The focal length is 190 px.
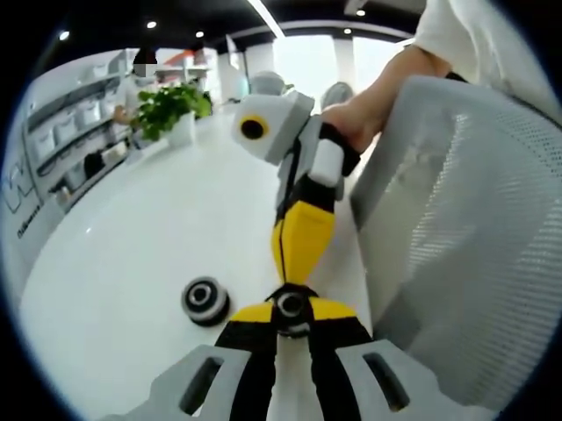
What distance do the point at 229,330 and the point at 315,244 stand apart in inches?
2.69

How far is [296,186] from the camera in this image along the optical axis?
125 millimetres

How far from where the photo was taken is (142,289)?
0.153m

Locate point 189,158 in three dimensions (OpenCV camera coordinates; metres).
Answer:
(-0.292, -0.173, 0.487)

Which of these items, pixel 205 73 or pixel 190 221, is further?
pixel 205 73

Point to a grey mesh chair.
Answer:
(457, 264)

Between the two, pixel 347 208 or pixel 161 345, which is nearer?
pixel 161 345

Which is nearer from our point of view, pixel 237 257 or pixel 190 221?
pixel 237 257

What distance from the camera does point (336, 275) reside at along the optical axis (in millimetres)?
157

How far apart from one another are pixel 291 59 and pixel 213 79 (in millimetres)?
1973

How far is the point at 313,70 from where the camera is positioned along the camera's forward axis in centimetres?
355.2

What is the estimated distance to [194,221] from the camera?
241 mm

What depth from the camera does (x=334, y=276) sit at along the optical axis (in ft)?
0.513

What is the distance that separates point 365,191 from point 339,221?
0.070 m

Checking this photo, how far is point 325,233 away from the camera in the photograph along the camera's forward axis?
0.368ft

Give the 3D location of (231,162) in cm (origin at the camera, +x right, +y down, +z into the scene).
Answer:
(-12.4, -12.0, 39.6)

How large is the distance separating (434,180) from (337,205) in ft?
0.416

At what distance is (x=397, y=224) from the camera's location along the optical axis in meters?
0.172
